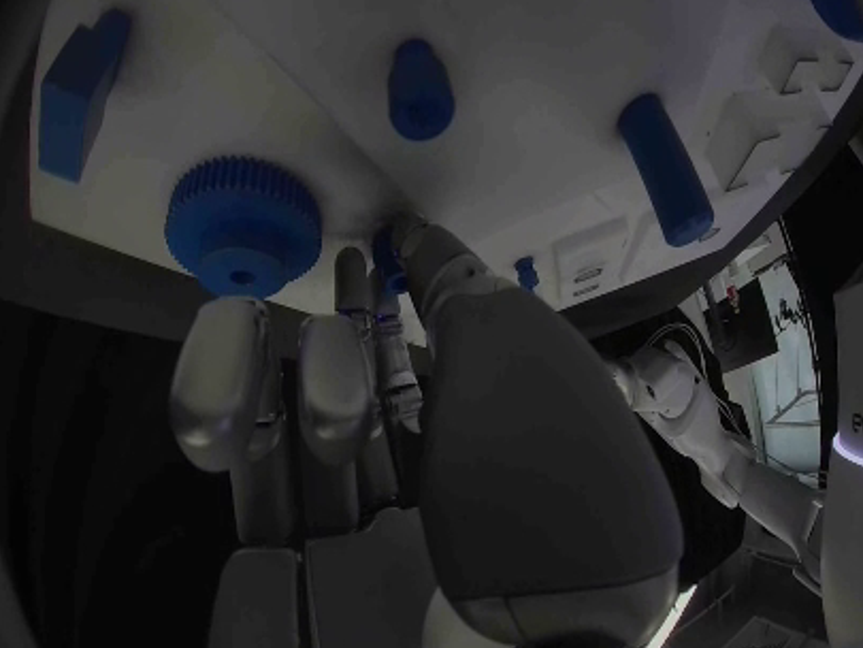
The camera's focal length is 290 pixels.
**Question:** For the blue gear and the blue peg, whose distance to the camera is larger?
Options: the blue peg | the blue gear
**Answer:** the blue gear

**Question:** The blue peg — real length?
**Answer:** 2.0 cm.

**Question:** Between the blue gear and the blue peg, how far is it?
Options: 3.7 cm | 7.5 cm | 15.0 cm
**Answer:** 7.5 cm

